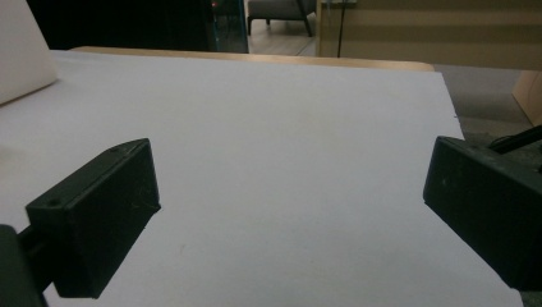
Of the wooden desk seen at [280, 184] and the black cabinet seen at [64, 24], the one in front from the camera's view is the wooden desk.
